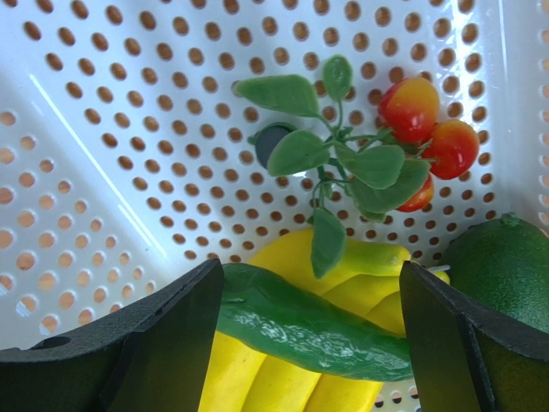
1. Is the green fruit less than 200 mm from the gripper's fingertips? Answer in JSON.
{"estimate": true}
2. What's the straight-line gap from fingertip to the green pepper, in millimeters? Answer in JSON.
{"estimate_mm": 25}
